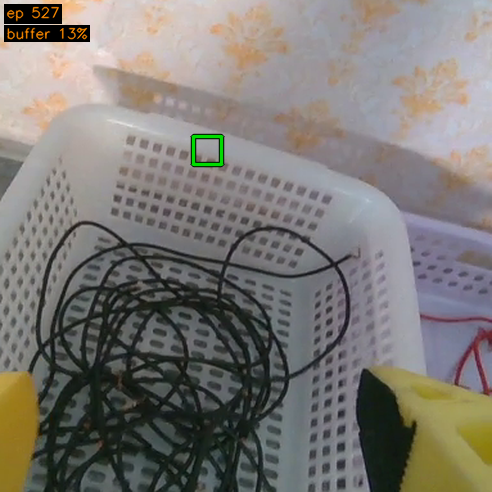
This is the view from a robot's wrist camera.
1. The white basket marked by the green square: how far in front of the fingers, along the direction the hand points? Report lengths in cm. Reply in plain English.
Around 28.8 centimetres forward.
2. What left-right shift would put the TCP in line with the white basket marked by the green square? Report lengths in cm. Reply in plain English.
0.9 centimetres right, roughly.
